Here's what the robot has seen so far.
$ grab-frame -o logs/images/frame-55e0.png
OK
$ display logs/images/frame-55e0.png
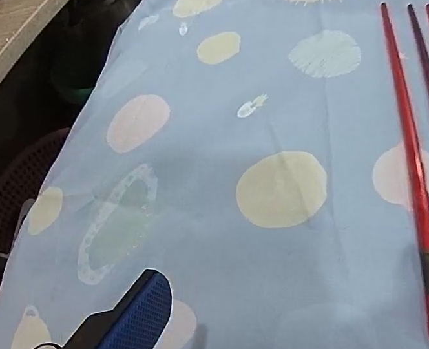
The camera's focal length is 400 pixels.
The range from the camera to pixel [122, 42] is 351 millimetres.
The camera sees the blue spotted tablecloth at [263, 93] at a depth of 243 millimetres.
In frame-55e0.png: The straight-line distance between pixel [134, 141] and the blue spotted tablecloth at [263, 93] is 88 millimetres.
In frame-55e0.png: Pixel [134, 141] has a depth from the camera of 255 millimetres.
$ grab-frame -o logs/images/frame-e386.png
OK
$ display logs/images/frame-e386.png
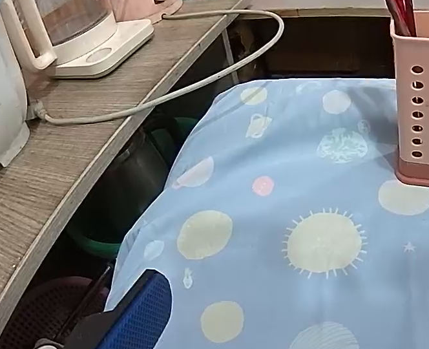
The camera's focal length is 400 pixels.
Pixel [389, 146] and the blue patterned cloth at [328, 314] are 195 millimetres apart.
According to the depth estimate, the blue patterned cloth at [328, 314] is 269 millimetres from the camera.
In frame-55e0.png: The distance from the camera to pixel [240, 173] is 214 millimetres.
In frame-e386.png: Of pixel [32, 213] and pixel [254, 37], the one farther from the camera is pixel [254, 37].
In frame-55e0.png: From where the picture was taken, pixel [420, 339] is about 136 millimetres away.
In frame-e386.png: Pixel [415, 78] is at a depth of 267 millimetres.
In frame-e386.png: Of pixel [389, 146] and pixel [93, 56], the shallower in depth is pixel [389, 146].
